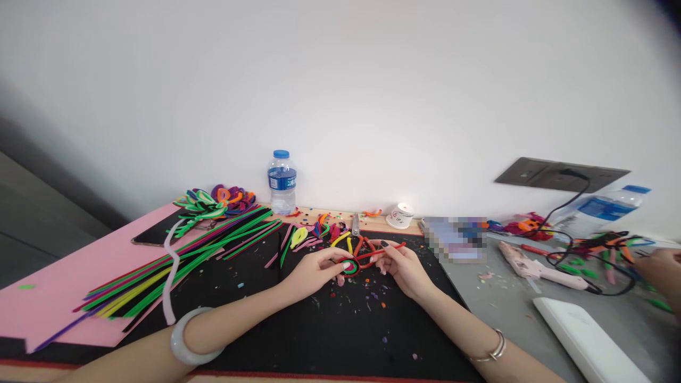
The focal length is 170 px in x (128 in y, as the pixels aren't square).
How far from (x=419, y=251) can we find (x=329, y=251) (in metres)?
0.246

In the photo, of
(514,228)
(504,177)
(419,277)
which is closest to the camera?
(419,277)

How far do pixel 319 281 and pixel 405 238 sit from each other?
0.269 meters

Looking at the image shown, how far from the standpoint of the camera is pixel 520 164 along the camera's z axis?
37.3 cm

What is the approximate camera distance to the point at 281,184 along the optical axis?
37.6 cm

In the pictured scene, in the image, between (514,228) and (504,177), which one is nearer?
(504,177)

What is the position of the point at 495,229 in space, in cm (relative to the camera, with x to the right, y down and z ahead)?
(44.7, 14.4, 48.6)

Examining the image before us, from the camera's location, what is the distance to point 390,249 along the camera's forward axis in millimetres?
306

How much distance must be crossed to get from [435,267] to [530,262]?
0.700ft

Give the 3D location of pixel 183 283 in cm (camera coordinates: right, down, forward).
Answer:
(-26.3, 20.5, 28.2)

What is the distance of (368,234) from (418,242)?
0.434 ft

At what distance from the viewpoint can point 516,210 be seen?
51.5 centimetres

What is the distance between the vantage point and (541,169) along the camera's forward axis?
0.380m

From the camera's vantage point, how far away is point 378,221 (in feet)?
1.630

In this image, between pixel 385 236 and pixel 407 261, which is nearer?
pixel 407 261

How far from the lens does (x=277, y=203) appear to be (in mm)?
448

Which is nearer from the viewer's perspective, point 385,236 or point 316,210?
point 385,236

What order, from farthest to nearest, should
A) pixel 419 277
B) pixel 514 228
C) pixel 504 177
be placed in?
1. pixel 514 228
2. pixel 504 177
3. pixel 419 277

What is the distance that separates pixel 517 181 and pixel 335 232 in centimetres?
47.0

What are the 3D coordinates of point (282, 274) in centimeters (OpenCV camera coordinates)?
(-10.6, 20.1, 30.9)

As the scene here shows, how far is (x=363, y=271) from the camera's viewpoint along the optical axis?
13.40 inches

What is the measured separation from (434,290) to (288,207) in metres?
0.381

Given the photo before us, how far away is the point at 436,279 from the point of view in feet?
1.129
